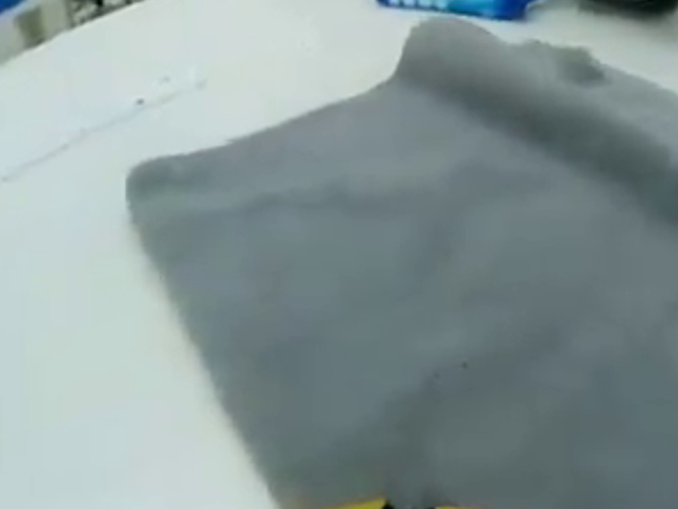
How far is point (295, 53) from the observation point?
37.9 cm

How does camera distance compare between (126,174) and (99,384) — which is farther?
(126,174)

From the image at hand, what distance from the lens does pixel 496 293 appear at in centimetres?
16.2

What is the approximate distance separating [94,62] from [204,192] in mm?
398

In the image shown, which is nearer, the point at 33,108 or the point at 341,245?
the point at 341,245

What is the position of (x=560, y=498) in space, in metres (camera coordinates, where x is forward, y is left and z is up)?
(0.105, -0.057, -0.063)

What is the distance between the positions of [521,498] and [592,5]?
1.871ft

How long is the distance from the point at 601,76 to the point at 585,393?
0.26 meters

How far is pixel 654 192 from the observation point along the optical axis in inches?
7.51

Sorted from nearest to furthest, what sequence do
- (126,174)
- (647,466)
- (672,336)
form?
(647,466)
(672,336)
(126,174)

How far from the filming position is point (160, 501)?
0.12 meters

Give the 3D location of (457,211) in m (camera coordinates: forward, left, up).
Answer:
(0.198, -0.049, 0.019)

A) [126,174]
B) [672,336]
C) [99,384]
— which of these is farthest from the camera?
[126,174]

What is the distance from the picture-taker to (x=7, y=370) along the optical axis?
0.17 meters

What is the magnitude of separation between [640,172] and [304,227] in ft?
0.52

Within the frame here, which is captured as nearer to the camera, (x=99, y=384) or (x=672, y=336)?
(x=672, y=336)

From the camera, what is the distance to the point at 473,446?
4.75 inches

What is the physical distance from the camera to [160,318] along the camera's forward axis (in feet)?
0.59

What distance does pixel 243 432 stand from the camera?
0.14 metres

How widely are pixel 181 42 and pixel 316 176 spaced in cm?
34.9

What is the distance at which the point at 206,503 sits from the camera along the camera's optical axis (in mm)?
123

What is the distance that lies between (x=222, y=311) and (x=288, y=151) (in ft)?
0.36

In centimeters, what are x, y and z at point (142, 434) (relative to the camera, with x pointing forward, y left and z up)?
(14.2, 6.6, -5.7)
